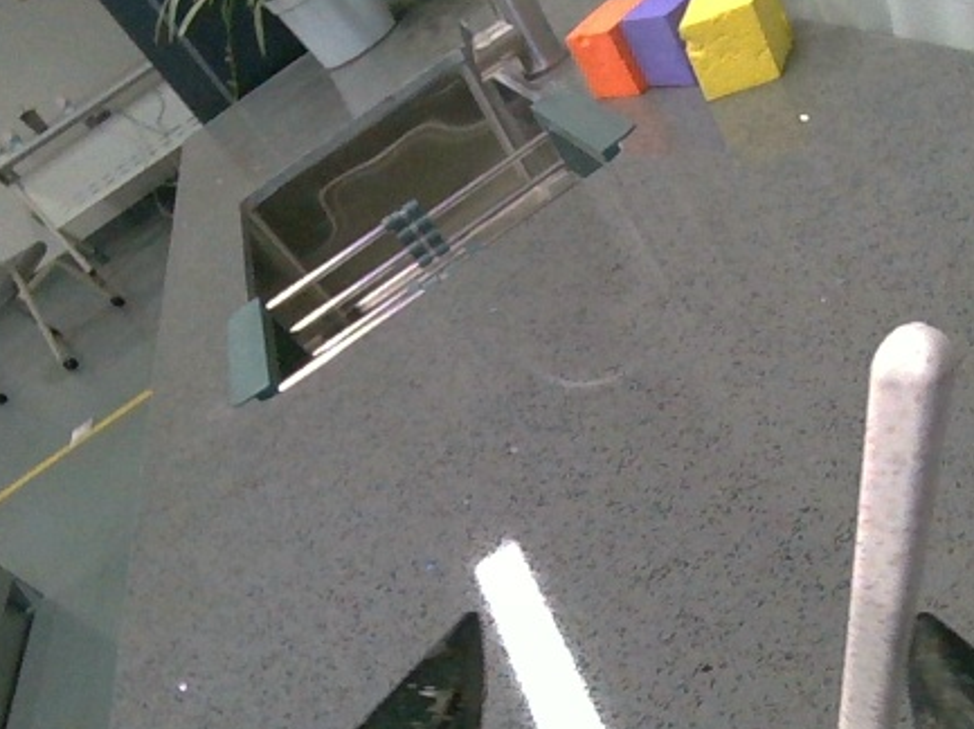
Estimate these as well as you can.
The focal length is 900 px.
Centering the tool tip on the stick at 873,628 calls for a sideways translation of 19mm to the right.
